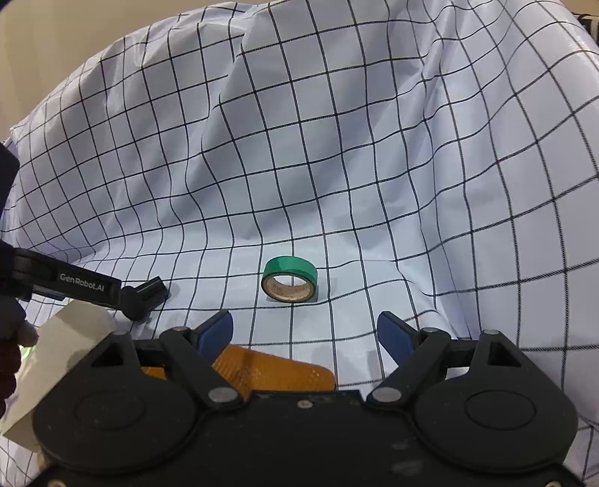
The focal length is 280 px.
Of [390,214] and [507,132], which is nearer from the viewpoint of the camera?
[507,132]

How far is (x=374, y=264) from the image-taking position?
26.8 cm

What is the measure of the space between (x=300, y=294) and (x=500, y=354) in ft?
0.659

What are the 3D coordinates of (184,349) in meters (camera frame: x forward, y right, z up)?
(0.075, -0.037, -0.031)

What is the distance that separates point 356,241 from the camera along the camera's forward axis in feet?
0.939

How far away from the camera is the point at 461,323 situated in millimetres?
184

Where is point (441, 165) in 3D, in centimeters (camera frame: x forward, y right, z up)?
(21.5, 11.6, 6.9)

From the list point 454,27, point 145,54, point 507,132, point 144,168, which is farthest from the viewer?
point 144,168

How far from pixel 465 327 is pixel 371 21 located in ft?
0.883

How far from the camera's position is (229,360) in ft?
0.643

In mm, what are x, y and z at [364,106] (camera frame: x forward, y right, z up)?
(233, 53, 129)

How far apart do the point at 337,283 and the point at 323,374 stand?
0.101m

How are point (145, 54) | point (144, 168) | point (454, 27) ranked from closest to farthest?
point (454, 27), point (145, 54), point (144, 168)

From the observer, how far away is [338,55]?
0.206m

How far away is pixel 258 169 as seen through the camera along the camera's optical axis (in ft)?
0.903

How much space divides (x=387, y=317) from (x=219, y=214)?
0.250 m

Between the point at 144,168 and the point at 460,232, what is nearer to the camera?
the point at 460,232

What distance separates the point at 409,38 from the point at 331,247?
0.232 metres

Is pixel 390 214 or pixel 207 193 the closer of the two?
pixel 390 214

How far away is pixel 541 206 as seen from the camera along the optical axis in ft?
0.396

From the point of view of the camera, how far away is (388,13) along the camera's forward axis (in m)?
0.179

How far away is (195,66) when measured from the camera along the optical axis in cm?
23.4

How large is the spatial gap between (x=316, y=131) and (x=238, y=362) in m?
0.212
